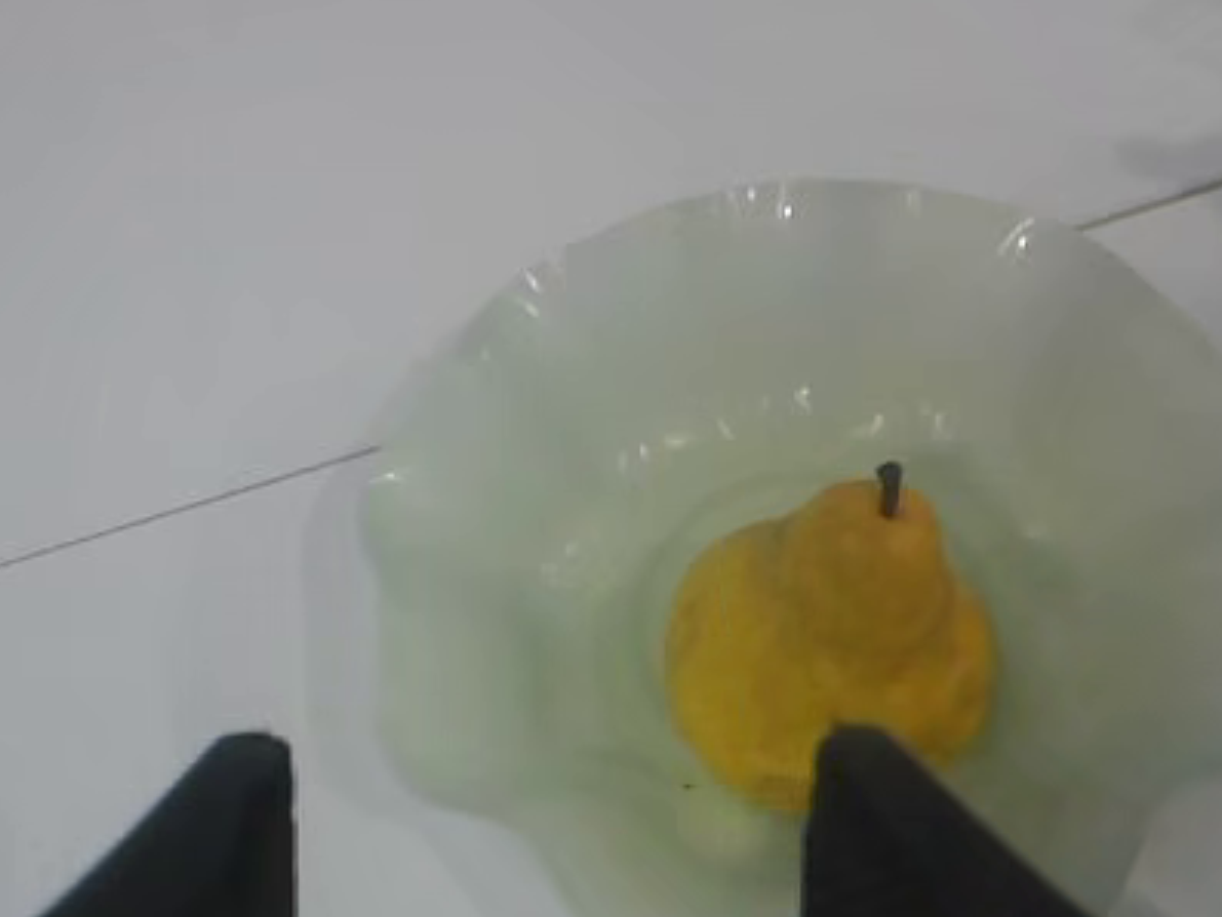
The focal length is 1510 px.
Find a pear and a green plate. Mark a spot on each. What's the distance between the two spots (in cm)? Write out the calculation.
Pear: pixel (832, 650), depth ≈ 32.6 cm
Green plate: pixel (518, 444), depth ≈ 41.6 cm
Offset in the image plane ≈ 8.1 cm
Depth offset = 41.6 - 32.6 = 9.0 cm
Distance = √(offset in the image plane² + depth offset²) = √(8.1² + 9.0²) = 12.1 cm
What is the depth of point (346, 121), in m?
0.56
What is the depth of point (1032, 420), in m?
0.41
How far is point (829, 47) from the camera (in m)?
0.54
